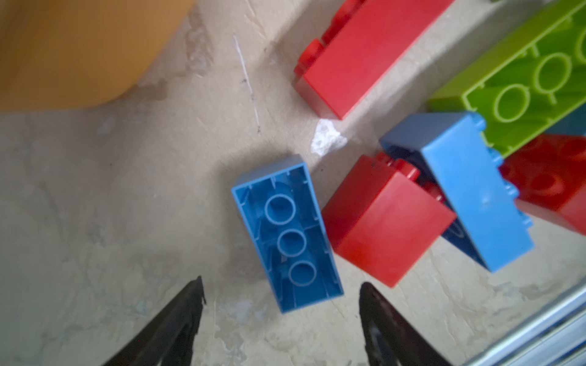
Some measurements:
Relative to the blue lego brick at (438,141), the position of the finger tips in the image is lower.
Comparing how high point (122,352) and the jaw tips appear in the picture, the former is lower.
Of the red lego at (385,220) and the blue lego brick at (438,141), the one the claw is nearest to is the red lego.
